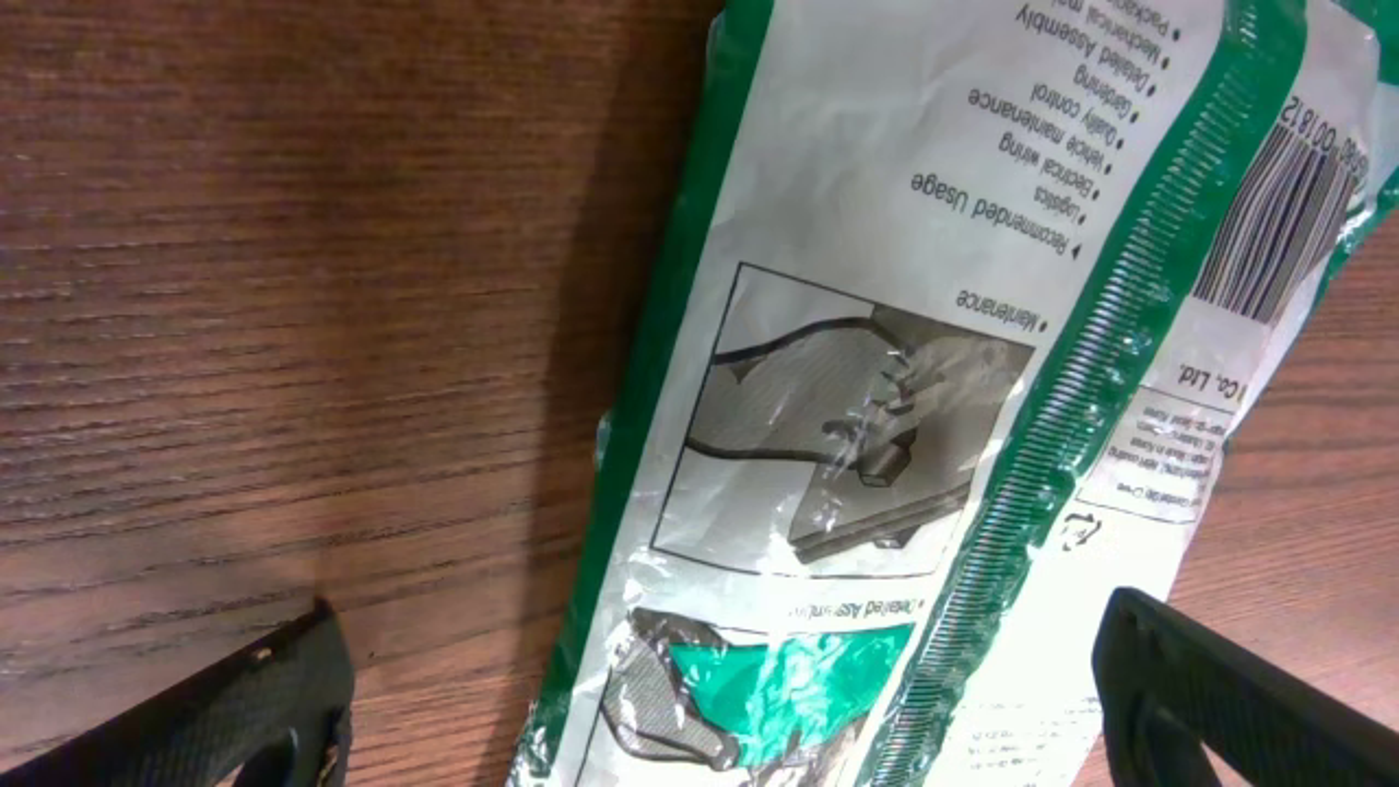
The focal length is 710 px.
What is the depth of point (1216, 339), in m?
0.117
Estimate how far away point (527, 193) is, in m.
0.089
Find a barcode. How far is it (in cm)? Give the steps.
Position in the image: (1279, 228)
Opposite edges: (1239, 314), (1318, 151)
Size in the image = sqrt((1318 - 1239)^2 + (314 - 151)^2) = 181 px
Actual size: about 2.7 cm
Distance = focal length * actual size / size in the image = 710 * 2.7 / 181 = 10.6 cm
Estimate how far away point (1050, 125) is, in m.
0.091
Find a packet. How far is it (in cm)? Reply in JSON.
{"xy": [1032, 204], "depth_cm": 9.4}
